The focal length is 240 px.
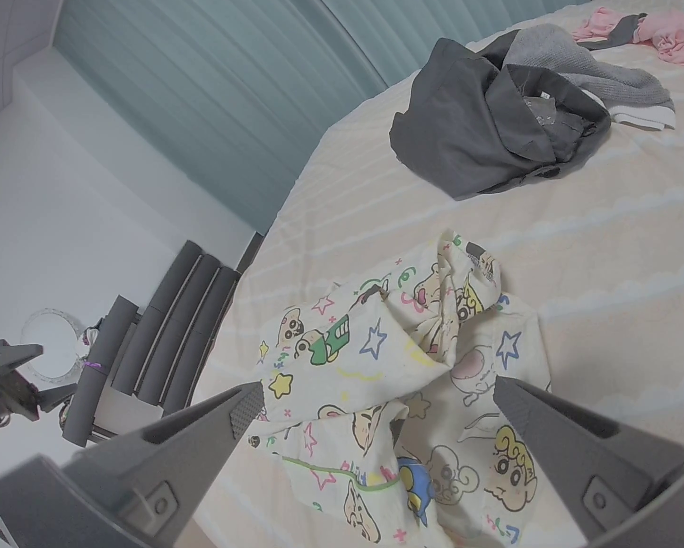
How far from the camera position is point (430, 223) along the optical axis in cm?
28.1

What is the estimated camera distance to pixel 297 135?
1501 millimetres

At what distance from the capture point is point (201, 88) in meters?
1.253

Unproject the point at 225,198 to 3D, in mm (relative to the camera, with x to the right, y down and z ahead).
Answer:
(-1031, -646, 2003)

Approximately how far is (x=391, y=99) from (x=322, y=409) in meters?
0.927

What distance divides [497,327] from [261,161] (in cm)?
191.2

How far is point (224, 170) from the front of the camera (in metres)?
1.778

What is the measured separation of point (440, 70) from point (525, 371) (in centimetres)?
35.0

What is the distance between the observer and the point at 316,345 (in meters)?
0.203

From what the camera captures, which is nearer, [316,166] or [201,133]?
[316,166]

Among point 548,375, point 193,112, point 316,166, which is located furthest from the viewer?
point 193,112

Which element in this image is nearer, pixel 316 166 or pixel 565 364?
pixel 565 364

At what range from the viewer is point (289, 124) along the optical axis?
144.4 centimetres

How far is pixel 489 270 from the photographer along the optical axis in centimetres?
16.4

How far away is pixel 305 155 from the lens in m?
1.627

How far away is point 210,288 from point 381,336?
6.628 ft

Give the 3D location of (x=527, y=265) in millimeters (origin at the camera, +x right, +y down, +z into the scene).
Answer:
(156, -6, 171)

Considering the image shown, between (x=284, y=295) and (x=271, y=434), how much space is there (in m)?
0.230

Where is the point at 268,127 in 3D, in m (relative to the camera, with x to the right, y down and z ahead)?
(-0.514, -0.972, 1.476)

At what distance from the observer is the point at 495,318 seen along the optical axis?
165mm

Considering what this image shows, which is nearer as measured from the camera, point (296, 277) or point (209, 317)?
point (296, 277)

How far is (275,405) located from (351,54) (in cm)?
151.3

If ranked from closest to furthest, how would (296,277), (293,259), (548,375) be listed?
(548,375) < (296,277) < (293,259)
